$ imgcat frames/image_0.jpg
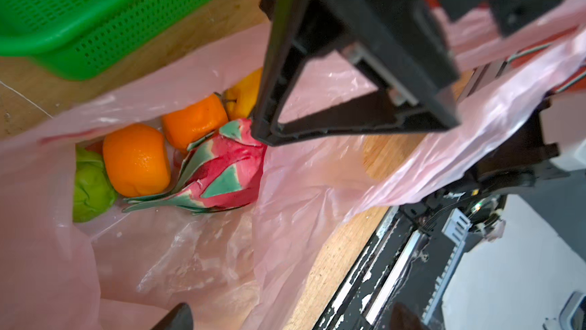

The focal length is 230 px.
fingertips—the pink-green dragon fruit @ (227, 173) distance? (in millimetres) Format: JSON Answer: {"value_mm": 154}
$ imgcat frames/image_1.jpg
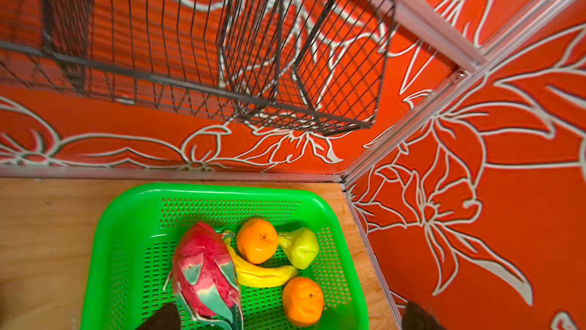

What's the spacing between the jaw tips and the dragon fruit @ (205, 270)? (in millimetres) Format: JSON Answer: {"value_mm": 238}
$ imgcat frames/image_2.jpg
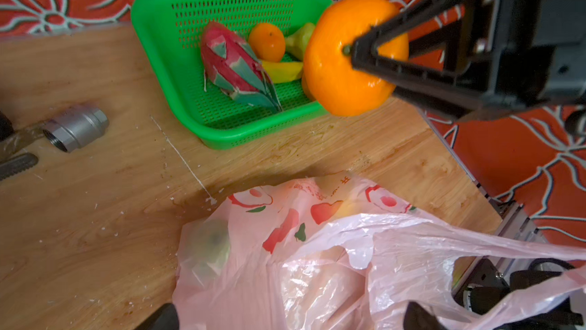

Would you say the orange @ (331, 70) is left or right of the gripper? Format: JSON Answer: {"value": "right"}
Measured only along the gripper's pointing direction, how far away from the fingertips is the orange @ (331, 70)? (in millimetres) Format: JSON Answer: {"value_mm": 120}
